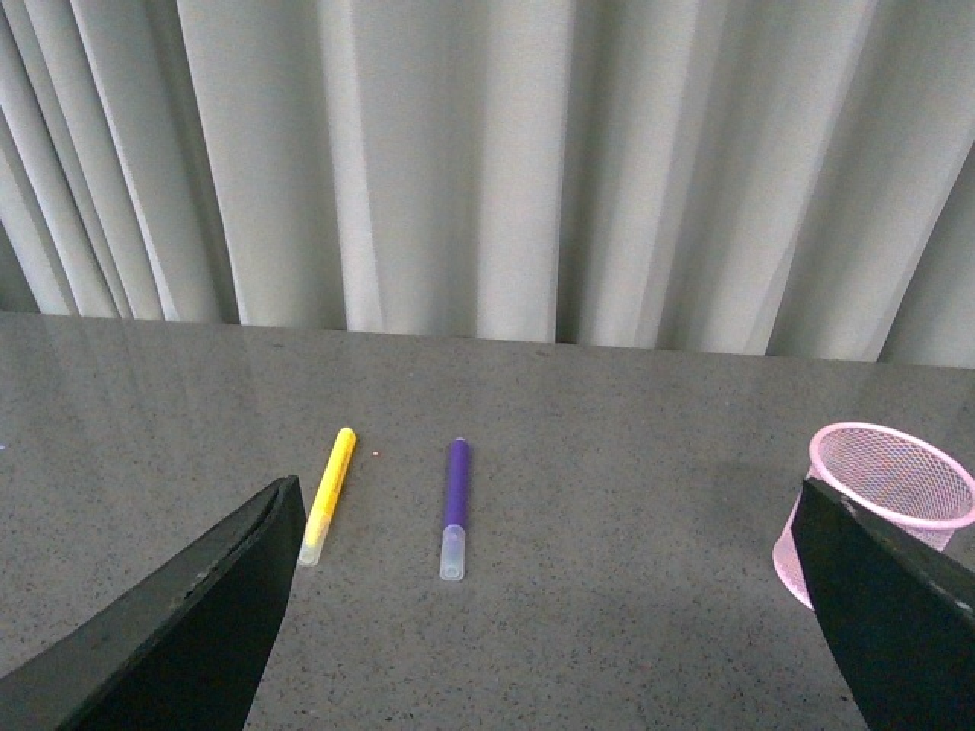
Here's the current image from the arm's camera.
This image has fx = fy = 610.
Does the robot need to move its hand up or down, as its camera sees things, to point at the purple pen seen at (454, 506)?
Down.
how far forward along the gripper's pointing direction is the cup seen at (898, 483) relative to the finger tips
Report lengths in cm.
Roughly 22.3 cm.
what sideways move puts the gripper in line with the purple pen seen at (454, 506) in cm?
3.2 cm left.
gripper pushed 60 cm where it points... still short of the purple pen seen at (454, 506)? (yes/no)
No.
how much do we shift the wrist sideways to center the fingers on the cup seen at (898, 483)
Report lengths in cm.
25.6 cm right.
